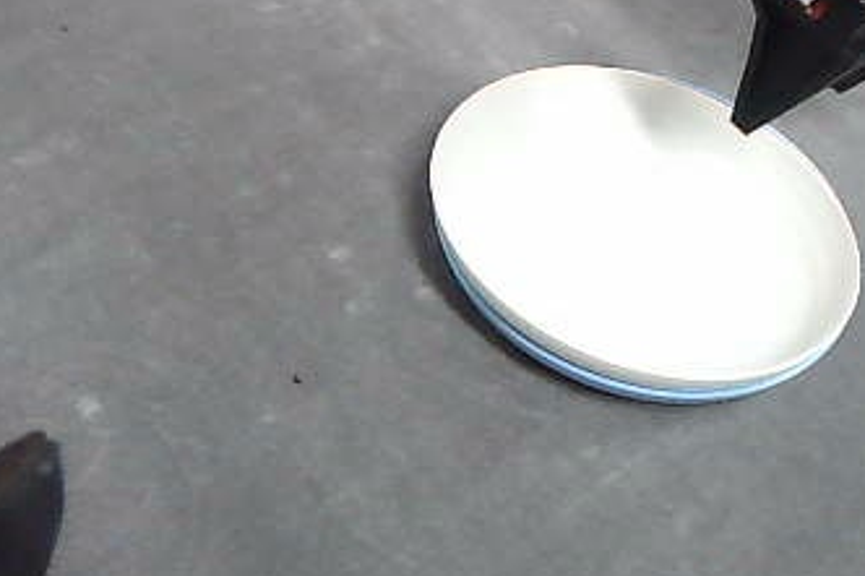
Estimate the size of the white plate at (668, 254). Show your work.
Physical size ≈ 19.8 cm
Edges: (440, 136), (836, 334)
Apparent size = sqrt((836 - 440)^2 + (334 - 136)^2) = 443 px
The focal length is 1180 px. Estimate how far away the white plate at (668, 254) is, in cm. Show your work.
Distance from the camera = focal length * physical size / apparent size = 1180 * 19.8 / 443 = 52.7 cm
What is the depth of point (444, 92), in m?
0.618
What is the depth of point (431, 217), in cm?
55.7
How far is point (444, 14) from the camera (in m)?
0.661
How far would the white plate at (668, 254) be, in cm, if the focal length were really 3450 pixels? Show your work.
Distance from the camera = focal length * physical size / apparent size = 3450 * 19.8 / 443 = 154.2 cm
